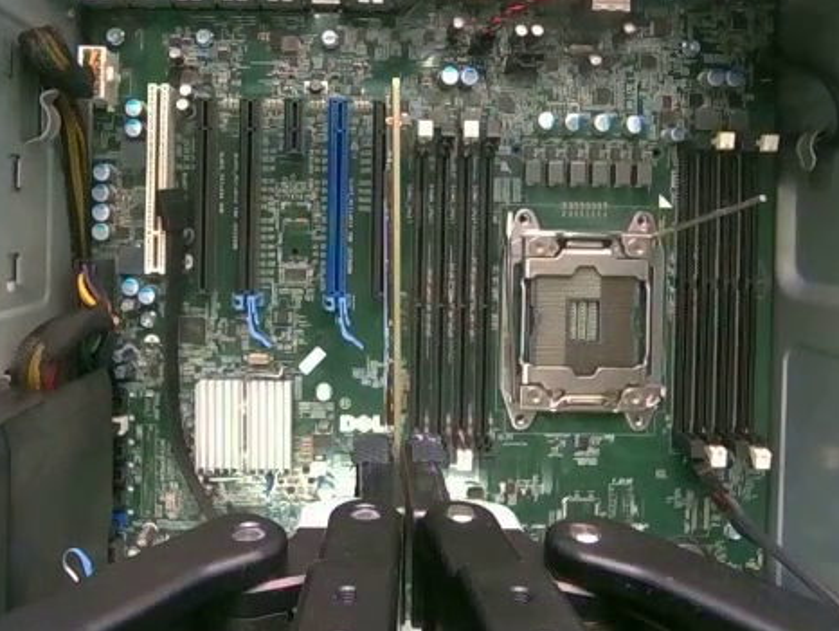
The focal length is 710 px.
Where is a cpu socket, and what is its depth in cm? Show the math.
Location: (582, 310)
Opposite edges: (582, 231), (582, 411)
Size in the image = 411 - 231 = 180 px
True size ≈ 8.4 cm
Depth = focal length * true size / size in the image = 710 * 8.4 / 180 = 33.1 cm
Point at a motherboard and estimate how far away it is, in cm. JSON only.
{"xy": [438, 190], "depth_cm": 32.9}
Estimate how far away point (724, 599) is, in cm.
8.4
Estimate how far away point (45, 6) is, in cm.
29.6
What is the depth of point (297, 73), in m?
0.33
